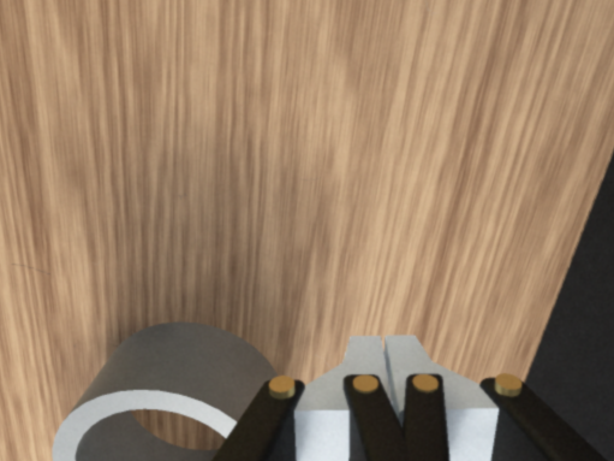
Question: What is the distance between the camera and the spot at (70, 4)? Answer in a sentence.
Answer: The distance between the lens and the spot at (70, 4) is 18.6 centimeters.

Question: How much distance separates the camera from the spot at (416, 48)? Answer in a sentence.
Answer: The camera is separated from the spot at (416, 48) by 18.0 centimeters.

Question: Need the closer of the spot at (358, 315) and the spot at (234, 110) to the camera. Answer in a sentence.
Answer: Between the spot at (234, 110) and the spot at (358, 315), the nearer to the camera turns out to be the spot at (234, 110).

